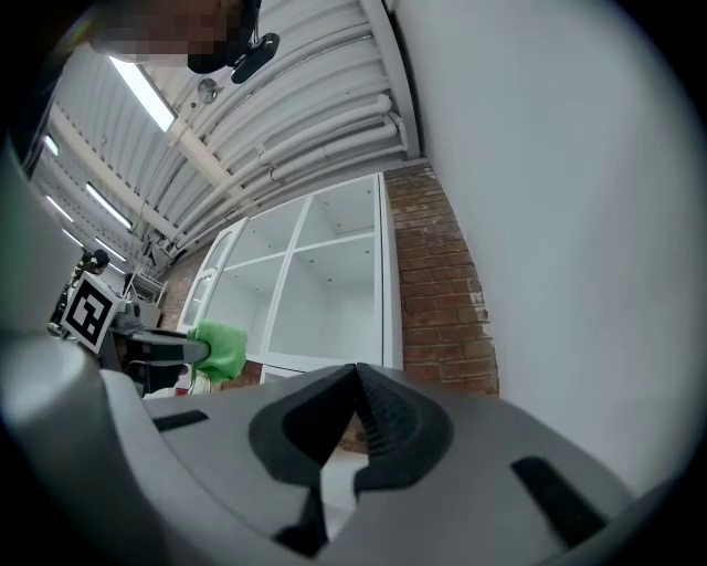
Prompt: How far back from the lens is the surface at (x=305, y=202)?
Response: 68.7 centimeters

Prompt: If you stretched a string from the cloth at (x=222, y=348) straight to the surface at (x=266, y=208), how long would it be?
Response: 174.2 centimeters

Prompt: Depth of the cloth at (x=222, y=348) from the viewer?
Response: 18.9 centimeters

